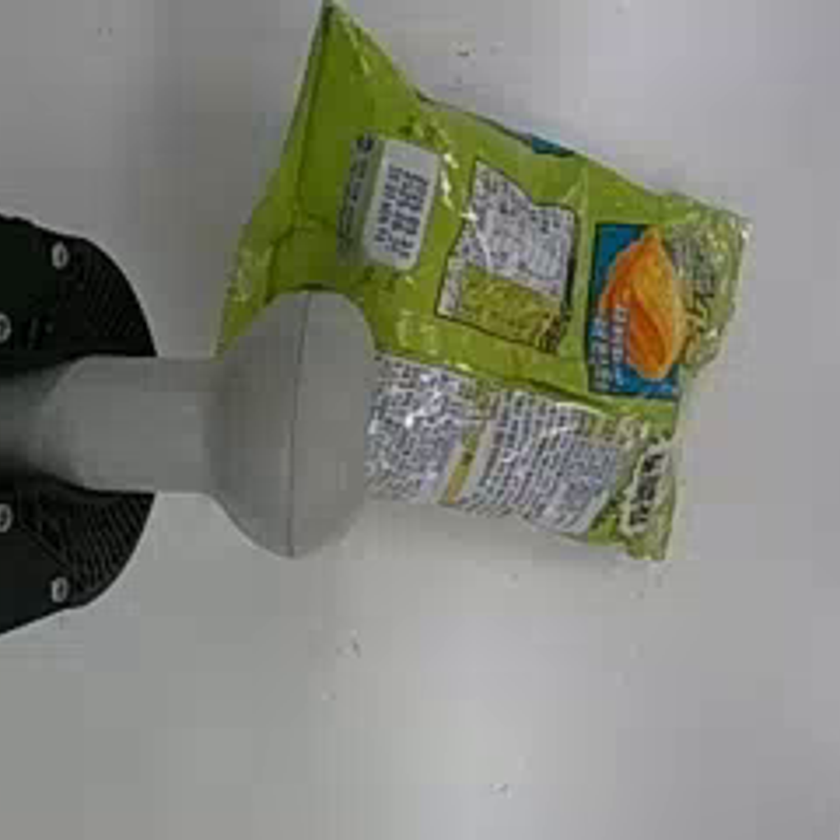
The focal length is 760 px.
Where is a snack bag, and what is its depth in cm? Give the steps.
Position in the image: (540, 278)
Opposite edges: (417, 498), (543, 142)
Span in the image = sqrt((543 - 417)^2 + (498 - 142)^2) = 378 px
Actual span: about 14.5 cm
Distance = focal length * actual span / span in the image = 760 * 14.5 / 378 = 29.2 cm
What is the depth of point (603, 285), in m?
0.303
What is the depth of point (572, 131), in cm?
34.2
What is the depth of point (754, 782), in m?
0.447
